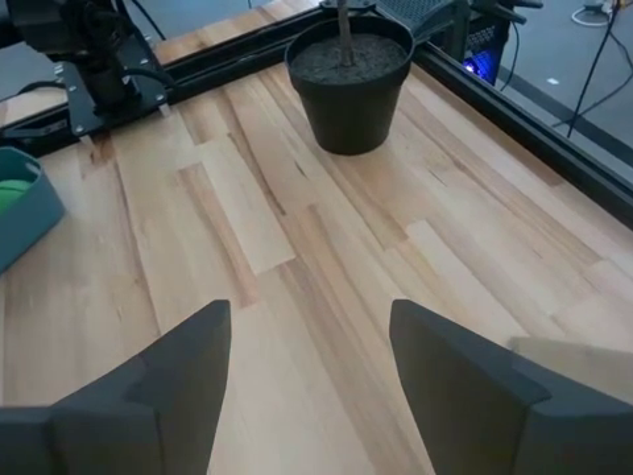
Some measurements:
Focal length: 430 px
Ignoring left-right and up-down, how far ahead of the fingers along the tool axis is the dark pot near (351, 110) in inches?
Approx. 12.4in

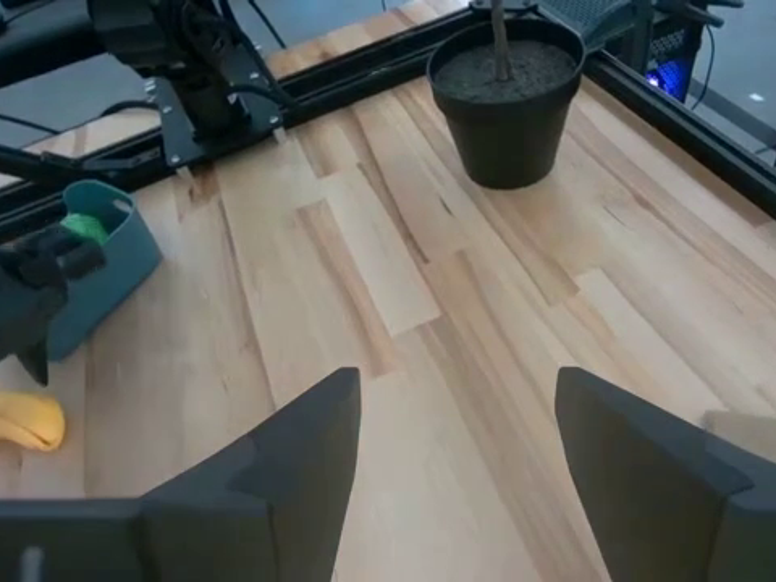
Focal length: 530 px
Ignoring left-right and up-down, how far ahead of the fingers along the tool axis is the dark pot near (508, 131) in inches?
Approx. 12.3in

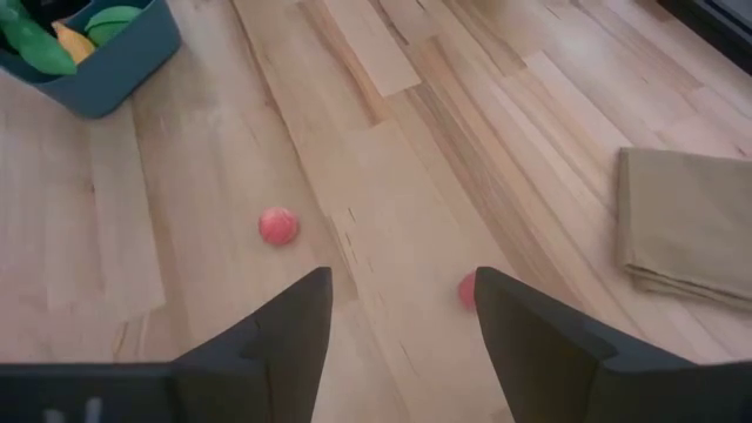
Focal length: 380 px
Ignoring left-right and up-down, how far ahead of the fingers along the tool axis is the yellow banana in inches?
Approx. 11.9in

